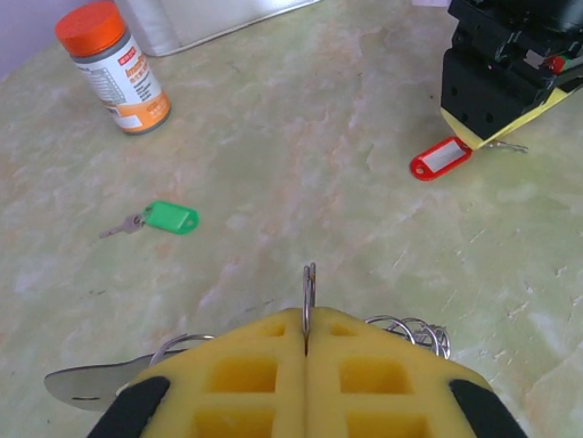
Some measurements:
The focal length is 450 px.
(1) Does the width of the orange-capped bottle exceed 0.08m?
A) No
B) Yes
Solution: A)
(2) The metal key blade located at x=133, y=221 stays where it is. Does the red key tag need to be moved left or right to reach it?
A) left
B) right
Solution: A)
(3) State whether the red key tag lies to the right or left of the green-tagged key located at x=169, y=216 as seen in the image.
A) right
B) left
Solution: A)
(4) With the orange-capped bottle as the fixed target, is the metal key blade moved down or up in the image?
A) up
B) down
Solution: A)
